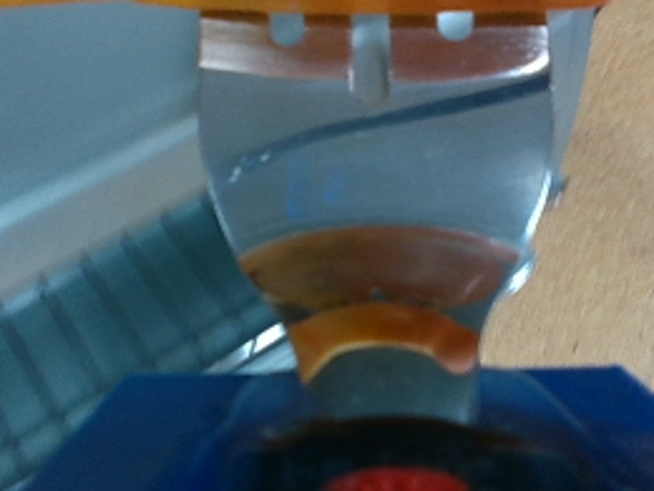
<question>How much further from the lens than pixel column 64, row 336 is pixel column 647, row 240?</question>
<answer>0.169m</answer>
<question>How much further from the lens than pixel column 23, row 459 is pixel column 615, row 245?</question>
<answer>0.191m</answer>
